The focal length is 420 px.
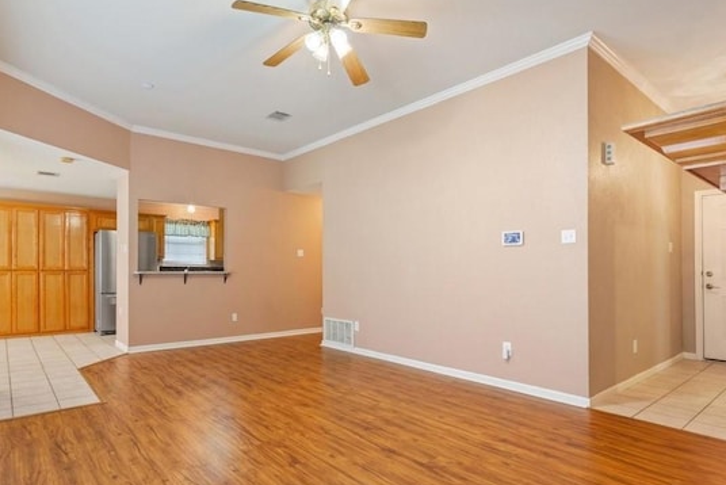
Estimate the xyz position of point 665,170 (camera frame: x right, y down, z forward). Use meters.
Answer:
(3.25, -0.77, 4.80)

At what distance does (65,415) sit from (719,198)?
6871 millimetres

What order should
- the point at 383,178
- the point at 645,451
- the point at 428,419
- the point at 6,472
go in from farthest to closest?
the point at 383,178 > the point at 428,419 > the point at 645,451 > the point at 6,472

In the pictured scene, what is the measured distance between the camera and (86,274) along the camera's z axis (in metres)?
6.95

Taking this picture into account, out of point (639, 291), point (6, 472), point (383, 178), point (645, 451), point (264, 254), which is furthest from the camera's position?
point (264, 254)

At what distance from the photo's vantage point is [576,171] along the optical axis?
3.44 m

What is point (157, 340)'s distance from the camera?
17.4 ft

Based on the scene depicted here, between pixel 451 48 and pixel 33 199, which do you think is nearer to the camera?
pixel 451 48

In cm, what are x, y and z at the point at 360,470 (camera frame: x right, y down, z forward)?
(-1, 123, 221)

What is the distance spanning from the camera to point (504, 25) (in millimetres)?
3206

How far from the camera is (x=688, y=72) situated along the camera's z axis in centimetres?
405

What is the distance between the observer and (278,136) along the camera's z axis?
574 centimetres

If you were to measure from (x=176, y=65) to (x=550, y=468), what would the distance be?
407 cm

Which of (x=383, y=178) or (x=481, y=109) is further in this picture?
(x=383, y=178)

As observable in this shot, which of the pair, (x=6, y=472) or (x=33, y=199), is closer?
(x=6, y=472)

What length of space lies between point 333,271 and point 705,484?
422 cm

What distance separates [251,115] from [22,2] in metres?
2.38

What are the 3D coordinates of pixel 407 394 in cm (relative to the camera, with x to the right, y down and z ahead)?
(37, 131, 358)

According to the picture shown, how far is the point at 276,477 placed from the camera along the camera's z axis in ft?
6.91

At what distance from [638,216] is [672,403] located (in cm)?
167

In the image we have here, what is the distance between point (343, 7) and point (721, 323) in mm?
5405

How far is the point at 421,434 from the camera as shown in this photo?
273 cm

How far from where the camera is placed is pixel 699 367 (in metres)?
4.71
